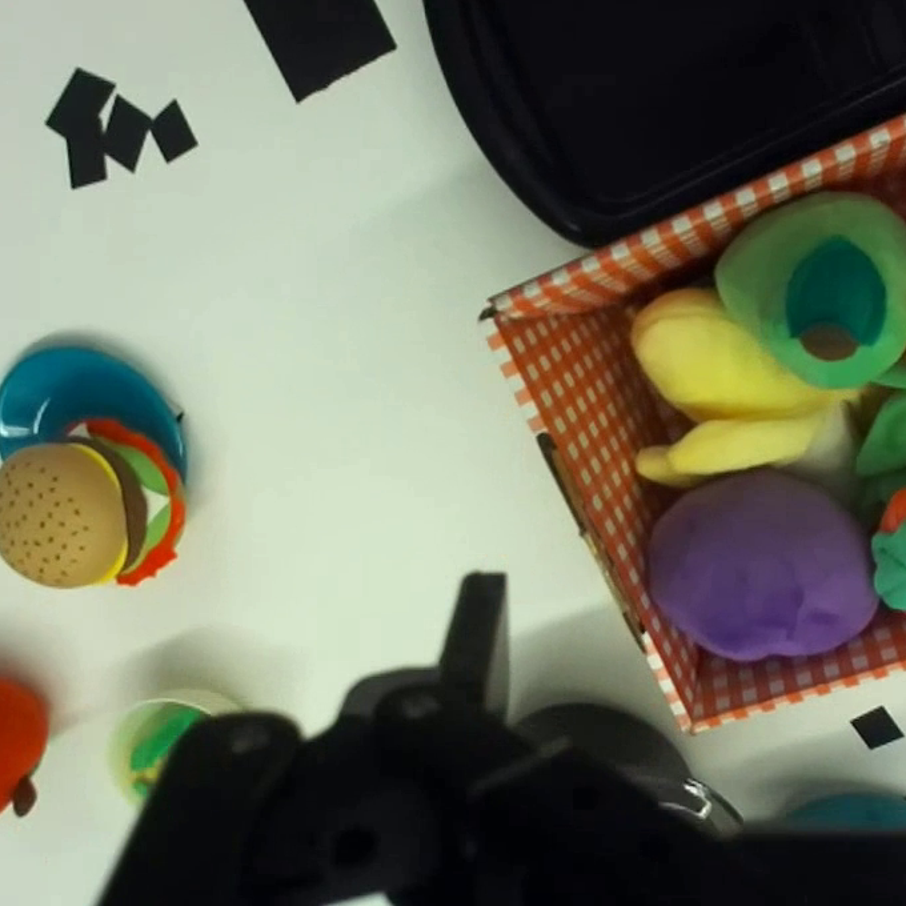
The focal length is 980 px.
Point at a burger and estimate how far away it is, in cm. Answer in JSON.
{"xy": [84, 504], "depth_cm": 41.5}
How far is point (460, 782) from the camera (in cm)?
9.8
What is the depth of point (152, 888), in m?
0.087
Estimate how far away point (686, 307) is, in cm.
34.7
